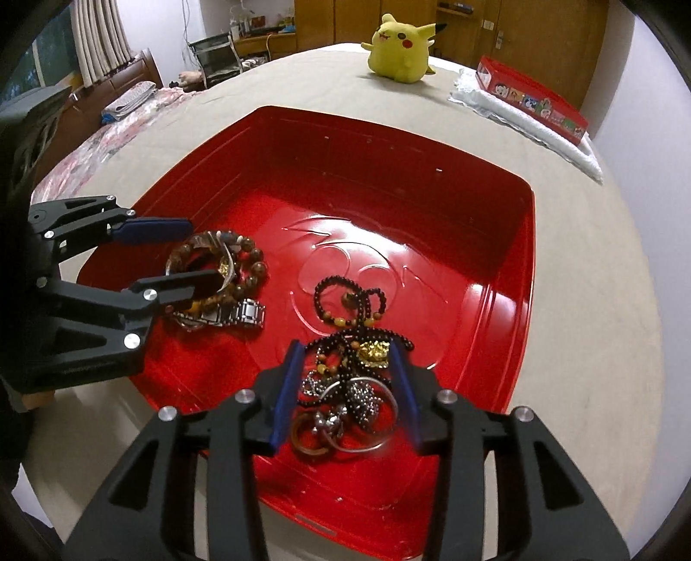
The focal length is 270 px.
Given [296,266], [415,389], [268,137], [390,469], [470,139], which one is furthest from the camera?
[470,139]

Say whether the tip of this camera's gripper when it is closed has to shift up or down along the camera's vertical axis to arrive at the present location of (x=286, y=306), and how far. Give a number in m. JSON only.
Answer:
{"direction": "up", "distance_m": 0.021}

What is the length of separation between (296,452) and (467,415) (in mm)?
106

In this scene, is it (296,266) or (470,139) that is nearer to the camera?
(296,266)

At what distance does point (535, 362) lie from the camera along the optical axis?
0.15 m

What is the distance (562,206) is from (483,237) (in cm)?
18.7

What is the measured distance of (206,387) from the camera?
14.4 cm

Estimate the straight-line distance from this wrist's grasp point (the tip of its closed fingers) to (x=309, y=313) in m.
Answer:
0.05

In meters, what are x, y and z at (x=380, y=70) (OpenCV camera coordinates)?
(0.071, -0.437, 0.413)

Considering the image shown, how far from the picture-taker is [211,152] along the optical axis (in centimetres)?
18.2

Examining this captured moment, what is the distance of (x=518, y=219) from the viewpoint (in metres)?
0.16

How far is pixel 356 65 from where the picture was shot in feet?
1.60

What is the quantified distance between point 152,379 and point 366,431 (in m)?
0.12

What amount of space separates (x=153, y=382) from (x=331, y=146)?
22.0 centimetres

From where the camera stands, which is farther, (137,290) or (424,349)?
(424,349)

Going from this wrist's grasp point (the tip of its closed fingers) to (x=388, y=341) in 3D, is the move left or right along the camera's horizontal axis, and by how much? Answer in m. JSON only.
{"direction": "right", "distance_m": 0.024}

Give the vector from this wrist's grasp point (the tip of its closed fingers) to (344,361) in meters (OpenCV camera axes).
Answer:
(-0.002, 0.008, 0.018)

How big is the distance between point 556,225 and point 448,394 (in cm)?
27.0

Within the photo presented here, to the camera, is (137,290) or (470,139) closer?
(137,290)

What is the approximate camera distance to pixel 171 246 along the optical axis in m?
0.19

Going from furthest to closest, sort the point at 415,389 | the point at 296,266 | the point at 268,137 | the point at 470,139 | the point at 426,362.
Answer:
1. the point at 470,139
2. the point at 268,137
3. the point at 296,266
4. the point at 426,362
5. the point at 415,389

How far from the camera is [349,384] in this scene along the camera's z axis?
0.447 ft

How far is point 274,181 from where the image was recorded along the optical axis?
23.7cm

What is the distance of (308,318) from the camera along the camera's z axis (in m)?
0.17

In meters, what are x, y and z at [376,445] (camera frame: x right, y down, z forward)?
(0.017, 0.091, 0.127)

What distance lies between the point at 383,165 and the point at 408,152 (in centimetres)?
2.5

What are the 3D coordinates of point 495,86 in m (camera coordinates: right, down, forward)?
(0.284, -0.373, 0.337)
